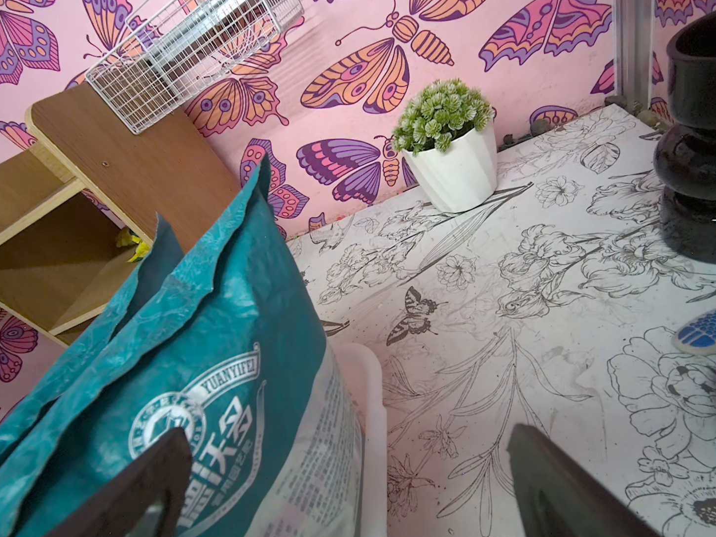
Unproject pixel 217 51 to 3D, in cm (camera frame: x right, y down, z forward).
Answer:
(-23.3, -33.6, 53.4)

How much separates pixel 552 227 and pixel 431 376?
24.1cm

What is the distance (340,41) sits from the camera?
531mm

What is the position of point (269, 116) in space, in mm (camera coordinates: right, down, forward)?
(-164, -264, 608)

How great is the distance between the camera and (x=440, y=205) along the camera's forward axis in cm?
53.5

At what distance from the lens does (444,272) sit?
1.528 ft

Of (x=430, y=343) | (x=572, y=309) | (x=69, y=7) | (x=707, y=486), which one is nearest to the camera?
(x=707, y=486)

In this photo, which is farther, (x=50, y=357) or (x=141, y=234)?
(x=50, y=357)

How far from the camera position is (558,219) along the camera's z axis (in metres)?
0.43

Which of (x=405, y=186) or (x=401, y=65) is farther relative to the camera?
(x=405, y=186)

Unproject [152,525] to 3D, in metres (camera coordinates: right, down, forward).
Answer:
(-0.051, 0.059, 0.082)

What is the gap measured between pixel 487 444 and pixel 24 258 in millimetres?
734

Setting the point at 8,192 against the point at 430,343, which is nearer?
the point at 430,343

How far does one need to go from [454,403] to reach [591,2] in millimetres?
575

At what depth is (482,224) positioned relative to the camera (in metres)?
0.49

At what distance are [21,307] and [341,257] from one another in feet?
1.73

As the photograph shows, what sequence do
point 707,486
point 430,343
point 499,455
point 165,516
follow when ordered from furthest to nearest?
point 430,343
point 499,455
point 707,486
point 165,516

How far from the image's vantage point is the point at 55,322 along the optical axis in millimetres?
561

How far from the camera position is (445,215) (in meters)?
0.55

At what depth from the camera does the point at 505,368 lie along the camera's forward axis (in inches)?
13.41

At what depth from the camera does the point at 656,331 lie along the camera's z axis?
30.0 cm

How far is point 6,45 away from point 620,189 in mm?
993

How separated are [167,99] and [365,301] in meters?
0.45
